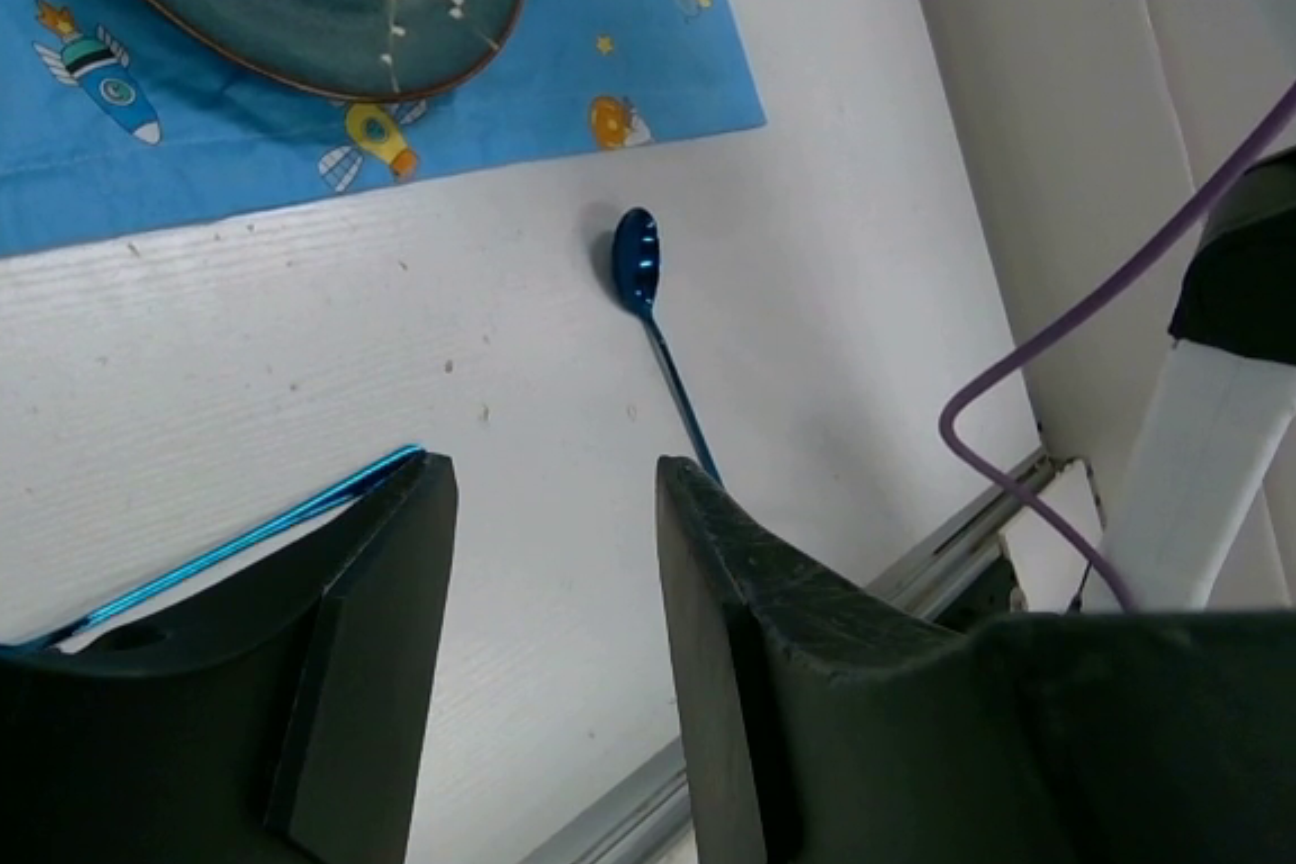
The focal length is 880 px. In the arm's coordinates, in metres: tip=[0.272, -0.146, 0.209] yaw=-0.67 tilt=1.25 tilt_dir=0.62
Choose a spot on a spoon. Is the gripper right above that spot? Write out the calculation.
Spoon: pixel (635, 237)
Spot straight below the gripper: (190, 538)
Error right in the picture ≈ 0.190 m
Error up in the picture ≈ 0.154 m
Picture right, in the arm's axes = (cos(yaw), sin(yaw)) = (cos(-0.67), sin(-0.67)) = (0.784, -0.621)
Picture up, in the arm's axes = (-sin(yaw), cos(yaw)) = (0.621, 0.784)
Move = error right × picture right + error up × picture up = 0.190 × (0.784, -0.621) + 0.154 × (0.621, 0.784) = (0.245, 0.003) m
Target = tip + move = (0.272, -0.146) + (0.245, 0.003) = (0.517, -0.143) m
Distance to move = √(0.245² + 0.003²) = 0.245 m
Lined up (within 0.02 m)? 0.245 ≥ 0.02, so no
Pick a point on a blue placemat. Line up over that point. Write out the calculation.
Blue placemat: pixel (34, 113)
Spot straight below the gripper: (190, 538)
Error right in the picture ≈ -0.065 m
Error up in the picture ≈ 0.136 m
Picture right, in the arm's axes = (cos(yaw), sin(yaw)) = (cos(-0.67), sin(-0.67)) = (0.784, -0.621)
Picture up, in the arm's axes = (-sin(yaw), cos(yaw)) = (0.621, 0.784)
Move = error right × picture right + error up × picture up = -0.065 × (0.784, -0.621) + 0.136 × (0.621, 0.784) = (0.033, 0.147) m
Target = tip + move = (0.272, -0.146) + (0.033, 0.147) = (0.305, 0.001) m
Distance to move = √(0.033² + 0.147²) = 0.151 m
Already lined up (within 0.02 m)? 0.151 ≥ 0.02, so no
